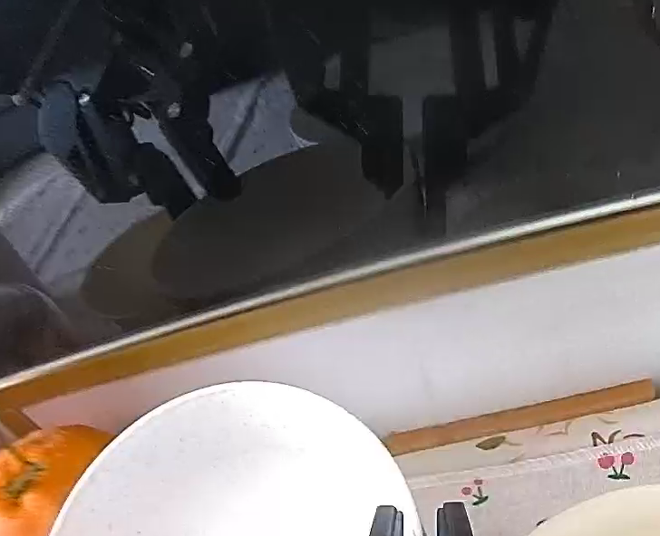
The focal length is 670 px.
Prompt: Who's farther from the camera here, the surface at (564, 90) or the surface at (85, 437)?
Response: the surface at (85, 437)

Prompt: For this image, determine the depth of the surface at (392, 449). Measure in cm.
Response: approx. 27.5 cm

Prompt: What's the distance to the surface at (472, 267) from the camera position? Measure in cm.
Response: approx. 22.9 cm

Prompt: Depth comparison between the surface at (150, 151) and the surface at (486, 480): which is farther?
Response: the surface at (486, 480)

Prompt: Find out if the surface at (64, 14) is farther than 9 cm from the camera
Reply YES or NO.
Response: YES

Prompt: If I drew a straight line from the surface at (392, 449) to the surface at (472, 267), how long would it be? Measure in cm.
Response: approx. 9.2 cm

